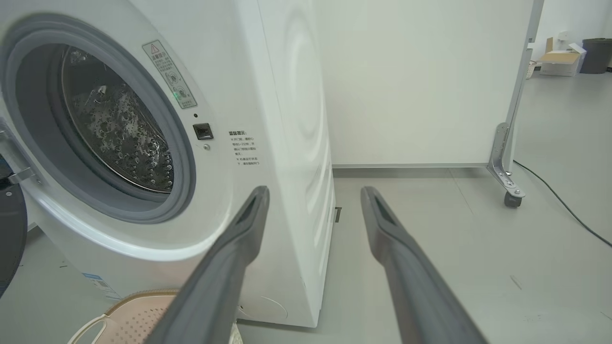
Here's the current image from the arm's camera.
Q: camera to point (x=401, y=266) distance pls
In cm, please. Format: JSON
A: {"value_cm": 6.9}
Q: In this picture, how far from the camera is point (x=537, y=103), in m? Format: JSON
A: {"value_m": 1.365}
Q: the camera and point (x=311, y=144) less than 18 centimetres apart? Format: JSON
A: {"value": false}
